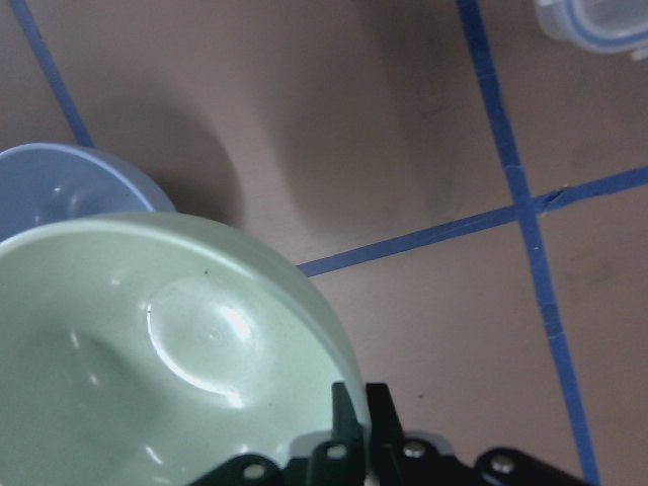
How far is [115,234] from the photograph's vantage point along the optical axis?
0.477 feet

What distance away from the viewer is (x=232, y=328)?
18.4 cm

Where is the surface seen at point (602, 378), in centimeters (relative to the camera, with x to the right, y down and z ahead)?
(17.1, 8.7, 29.3)

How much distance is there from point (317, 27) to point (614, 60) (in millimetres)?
153

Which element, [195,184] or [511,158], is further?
[195,184]

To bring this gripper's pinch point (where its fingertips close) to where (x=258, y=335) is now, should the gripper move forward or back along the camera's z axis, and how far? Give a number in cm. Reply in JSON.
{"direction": "forward", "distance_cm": 2.4}

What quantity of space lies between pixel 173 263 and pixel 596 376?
0.879ft

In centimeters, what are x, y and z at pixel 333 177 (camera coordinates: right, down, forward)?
(0.2, -3.7, 28.0)

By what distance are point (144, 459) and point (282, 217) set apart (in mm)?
156

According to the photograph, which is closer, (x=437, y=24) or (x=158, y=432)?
(x=158, y=432)

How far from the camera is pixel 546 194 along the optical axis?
262 millimetres

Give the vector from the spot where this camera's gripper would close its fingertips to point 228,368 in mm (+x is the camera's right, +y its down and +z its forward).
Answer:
(-53, -7, 32)

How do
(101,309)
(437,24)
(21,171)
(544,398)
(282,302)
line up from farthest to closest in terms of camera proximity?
(544,398), (21,171), (437,24), (101,309), (282,302)

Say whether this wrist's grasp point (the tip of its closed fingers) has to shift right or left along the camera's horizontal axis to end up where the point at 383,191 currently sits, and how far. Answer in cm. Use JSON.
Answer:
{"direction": "right", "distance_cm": 2.1}

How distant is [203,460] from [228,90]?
19.6 cm

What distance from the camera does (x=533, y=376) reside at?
301 mm

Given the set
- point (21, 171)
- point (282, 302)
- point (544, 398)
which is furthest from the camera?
point (544, 398)

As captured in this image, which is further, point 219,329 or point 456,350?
point 456,350

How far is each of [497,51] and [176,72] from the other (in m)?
0.180

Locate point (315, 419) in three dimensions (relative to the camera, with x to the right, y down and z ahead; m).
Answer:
(-0.006, 0.068, 0.177)

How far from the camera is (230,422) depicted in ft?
0.635

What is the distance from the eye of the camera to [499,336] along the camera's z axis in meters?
0.296

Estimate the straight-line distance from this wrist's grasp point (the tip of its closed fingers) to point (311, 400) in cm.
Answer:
2.5

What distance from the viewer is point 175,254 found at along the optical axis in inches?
6.36

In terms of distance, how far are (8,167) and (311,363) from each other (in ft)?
0.677

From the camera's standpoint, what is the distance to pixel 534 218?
0.876 ft

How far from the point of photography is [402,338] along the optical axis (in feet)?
1.012
